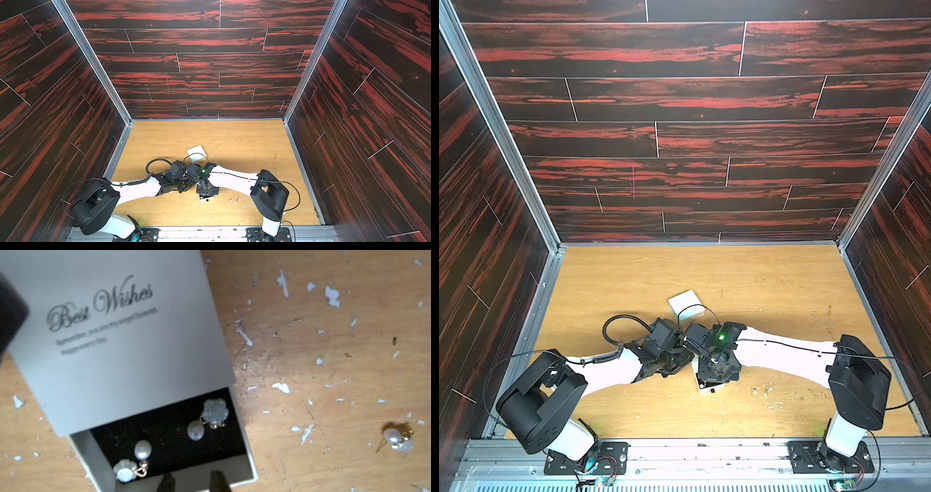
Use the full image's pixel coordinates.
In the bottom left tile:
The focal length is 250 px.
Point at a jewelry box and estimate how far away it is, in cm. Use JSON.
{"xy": [96, 259], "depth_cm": 8.1}
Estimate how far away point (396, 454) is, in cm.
14.8
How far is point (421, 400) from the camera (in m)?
0.136
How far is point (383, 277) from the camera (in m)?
0.116
